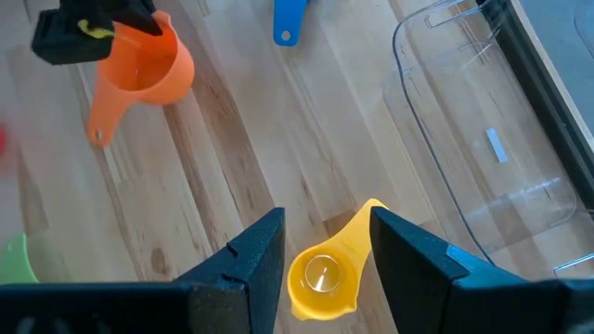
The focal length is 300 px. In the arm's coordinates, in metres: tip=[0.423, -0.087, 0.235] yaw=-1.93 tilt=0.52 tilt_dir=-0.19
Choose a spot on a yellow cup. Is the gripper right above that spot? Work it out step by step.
Yellow cup: at (327, 267)
Going straight down, the gripper lands at: (332, 216)
Offset right in the picture ≈ -0.005 m
Offset up in the picture ≈ -0.057 m
Picture right, in the arm's axes = (cos(yaw), sin(yaw)) = (cos(-1.93), sin(-1.93)) = (-0.352, -0.936)
Picture up, in the arm's axes = (-sin(yaw), cos(yaw)) = (0.936, -0.352)
Move = offset right · picture right + offset up · picture up = -0.005 · (-0.352, -0.936) + (-0.057) · (0.936, -0.352) = (-0.052, 0.025) m
Target = tip + move = (0.423, -0.087) + (-0.052, 0.025) = (0.371, -0.062) m
Distance to move = √((-0.052)² + 0.025²) = 0.058 m
Lined up (within 0.02 m)? 0.058 ≥ 0.02, so no
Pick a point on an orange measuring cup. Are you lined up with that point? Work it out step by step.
Orange measuring cup: at (145, 73)
Going straight down, the gripper lands at: (332, 216)
Offset right in the picture ≈ -0.212 m
Offset up in the picture ≈ 0.160 m
Picture right, in the arm's axes = (cos(yaw), sin(yaw)) = (cos(-1.93), sin(-1.93)) = (-0.352, -0.936)
Picture up, in the arm's axes = (-sin(yaw), cos(yaw)) = (0.936, -0.352)
Move = offset right · picture right + offset up · picture up = -0.212 · (-0.352, -0.936) + 0.160 · (0.936, -0.352) = (0.224, 0.142) m
Target = tip + move = (0.423, -0.087) + (0.224, 0.142) = (0.647, 0.055) m
Distance to move = √(0.224² + 0.142²) = 0.265 m
Lined up (within 0.02 m)? 0.265 ≥ 0.02, so no
